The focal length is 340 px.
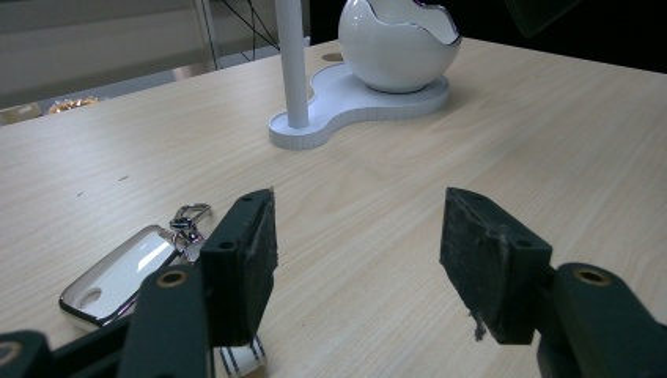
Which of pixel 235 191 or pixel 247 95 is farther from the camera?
pixel 247 95

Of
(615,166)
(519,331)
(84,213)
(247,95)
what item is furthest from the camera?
(247,95)

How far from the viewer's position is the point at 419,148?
31.3 centimetres

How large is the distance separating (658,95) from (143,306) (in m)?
0.550

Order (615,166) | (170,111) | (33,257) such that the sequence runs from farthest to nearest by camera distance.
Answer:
(170,111) → (615,166) → (33,257)

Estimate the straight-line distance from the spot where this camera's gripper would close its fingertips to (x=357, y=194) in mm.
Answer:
147

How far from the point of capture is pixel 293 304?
0.185 meters

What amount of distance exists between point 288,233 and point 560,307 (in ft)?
0.589

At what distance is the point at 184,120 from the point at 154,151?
0.215 ft

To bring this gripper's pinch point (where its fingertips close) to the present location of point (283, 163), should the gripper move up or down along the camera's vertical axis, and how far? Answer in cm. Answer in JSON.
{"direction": "up", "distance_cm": 3.0}

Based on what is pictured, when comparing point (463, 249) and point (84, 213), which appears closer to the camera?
point (463, 249)

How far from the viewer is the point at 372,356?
0.162 metres

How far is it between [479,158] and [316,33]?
1.364 metres

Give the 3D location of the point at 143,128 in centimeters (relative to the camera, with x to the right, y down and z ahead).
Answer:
(-19.9, -6.4, 35.6)

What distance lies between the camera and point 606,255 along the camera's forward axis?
0.685 ft

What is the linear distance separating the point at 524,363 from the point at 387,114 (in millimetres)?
256

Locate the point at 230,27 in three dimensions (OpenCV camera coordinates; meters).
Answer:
(-0.482, -0.759, 1.595)

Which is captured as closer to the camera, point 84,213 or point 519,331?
point 519,331

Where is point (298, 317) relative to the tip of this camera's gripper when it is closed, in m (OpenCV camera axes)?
(-0.028, 0.059, 0.065)

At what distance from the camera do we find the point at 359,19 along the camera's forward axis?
13.40 inches

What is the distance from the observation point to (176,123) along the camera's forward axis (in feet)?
1.194

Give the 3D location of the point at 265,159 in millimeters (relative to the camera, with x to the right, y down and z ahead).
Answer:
(-60, -26, 302)

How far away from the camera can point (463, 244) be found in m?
0.090

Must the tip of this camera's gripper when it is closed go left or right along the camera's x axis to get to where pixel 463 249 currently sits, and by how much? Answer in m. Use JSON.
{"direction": "right", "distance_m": 0.025}

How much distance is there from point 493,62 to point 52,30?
1.472 m

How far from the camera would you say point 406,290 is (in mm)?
191

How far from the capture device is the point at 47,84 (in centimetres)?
127.7
